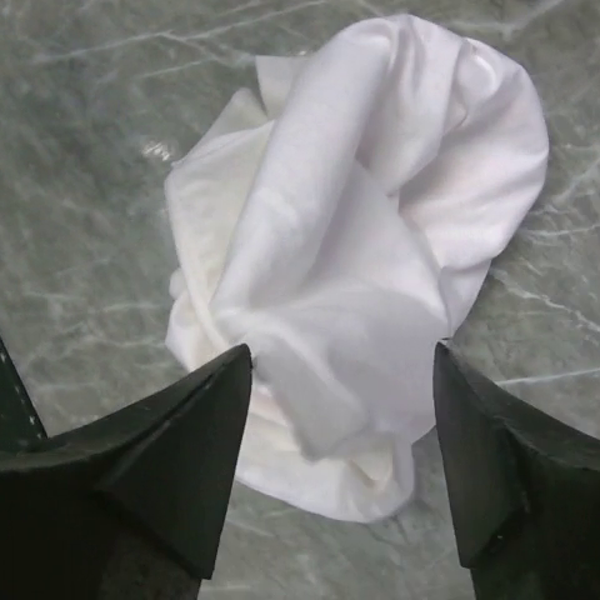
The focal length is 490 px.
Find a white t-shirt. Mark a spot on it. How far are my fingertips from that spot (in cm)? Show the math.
Where the fingertips would meet: at (339, 358), depth ≈ 14.9 cm
White t-shirt: at (360, 239), depth ≈ 24.8 cm
Forward = object depth - fingertip depth = 24.8 - 14.9 = 9.9 cm
Right of the fingertips ≈ 0.7 cm
Down from the fingertips ≈ -4.8 cm
Total distance = √(forward² + right² + down²) = √(9.9² + 0.7² + (-4.8)²) = 11.0 cm
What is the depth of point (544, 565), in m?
0.067
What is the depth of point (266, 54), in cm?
36.2
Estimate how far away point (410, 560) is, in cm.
34.1
